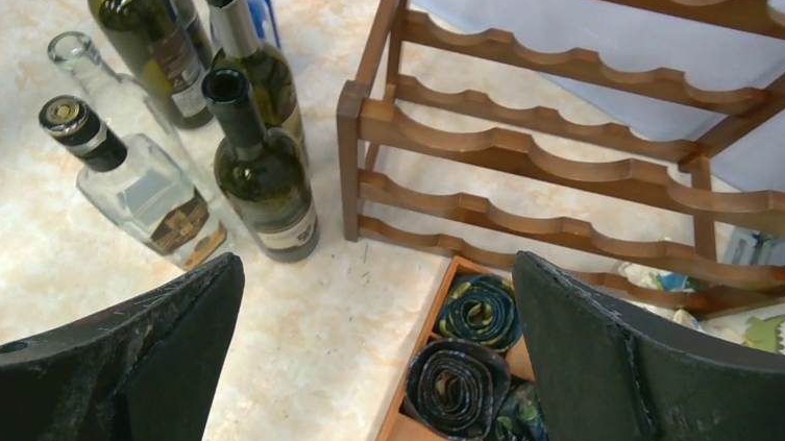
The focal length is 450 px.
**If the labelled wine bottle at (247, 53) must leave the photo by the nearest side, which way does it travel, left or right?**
left

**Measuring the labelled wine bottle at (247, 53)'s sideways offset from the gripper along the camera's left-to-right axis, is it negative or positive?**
negative

